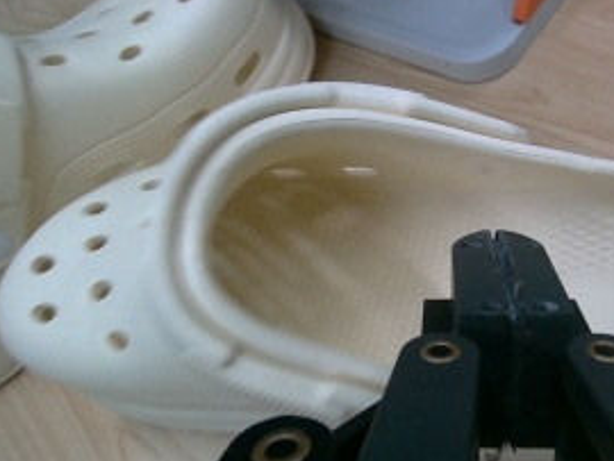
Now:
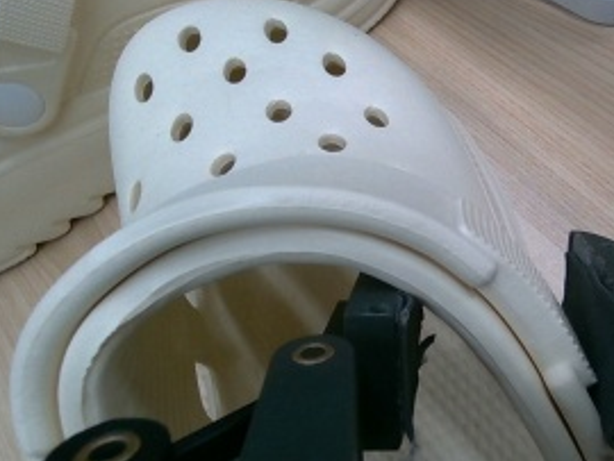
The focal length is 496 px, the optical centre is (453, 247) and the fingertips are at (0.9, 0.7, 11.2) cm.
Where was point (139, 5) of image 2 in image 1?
[79, 149]
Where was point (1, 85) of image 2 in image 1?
out of view
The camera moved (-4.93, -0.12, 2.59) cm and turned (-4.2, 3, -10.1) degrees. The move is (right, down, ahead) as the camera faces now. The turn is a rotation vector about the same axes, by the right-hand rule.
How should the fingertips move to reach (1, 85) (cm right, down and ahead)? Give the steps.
In image 1: out of view, so can't triangulate
Depth ≈ 14.9 cm
Right of the camera = (x − centre x) × depth ÷ focal length = (1 − 453) × 14.9 ÷ 496 = -13.6 cm
Down from the camera = (y − centre y) × depth ÷ focal length = (85 − 247) × 14.9 ÷ 496 = -4.9 cm
From the fingertips = (right, down, depth) − fingertips = (-13.6, -4.9, 14.9) − (0.9, 0.7, 11.2) = (-14.5, -5.6, 3.7) cm
Between the fingers? no
